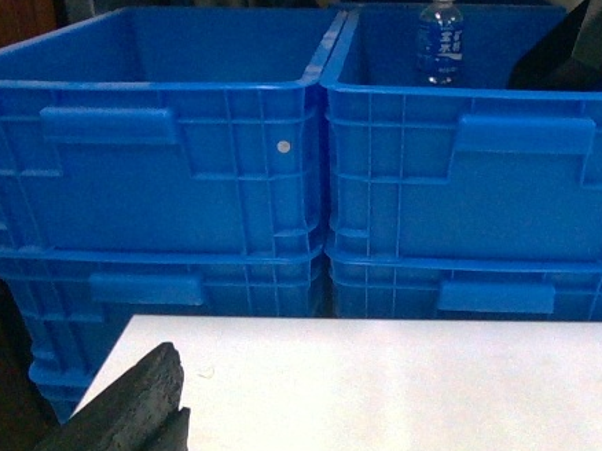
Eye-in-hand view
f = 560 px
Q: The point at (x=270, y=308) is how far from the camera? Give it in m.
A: It's roughly 0.531 m from the lens.
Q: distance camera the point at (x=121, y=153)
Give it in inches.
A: Approximately 18.4 in.
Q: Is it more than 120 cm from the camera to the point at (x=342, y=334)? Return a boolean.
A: False
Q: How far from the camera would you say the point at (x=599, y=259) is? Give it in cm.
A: The camera is 46.5 cm from the point at (x=599, y=259).
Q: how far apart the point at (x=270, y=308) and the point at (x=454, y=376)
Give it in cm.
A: Somewhere around 18.5 cm.
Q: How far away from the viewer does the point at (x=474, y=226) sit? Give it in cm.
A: Looks like 46.5 cm.
